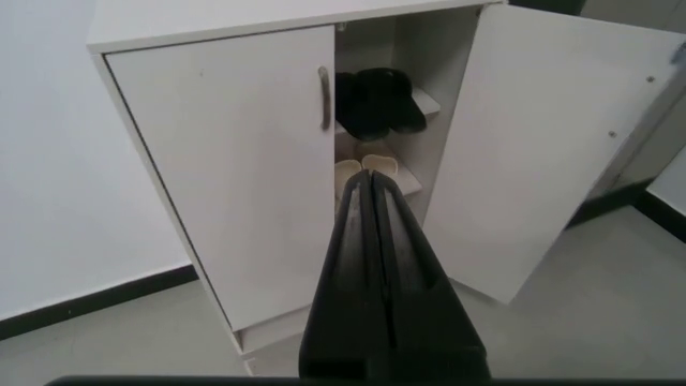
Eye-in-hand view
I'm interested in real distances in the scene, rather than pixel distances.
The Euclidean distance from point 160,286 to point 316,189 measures 66.4 cm.
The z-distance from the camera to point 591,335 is 93.9 cm.
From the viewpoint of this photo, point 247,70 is 39.3 cm away.
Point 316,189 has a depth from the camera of 56.8 cm.
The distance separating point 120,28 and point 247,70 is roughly 12.3 cm.
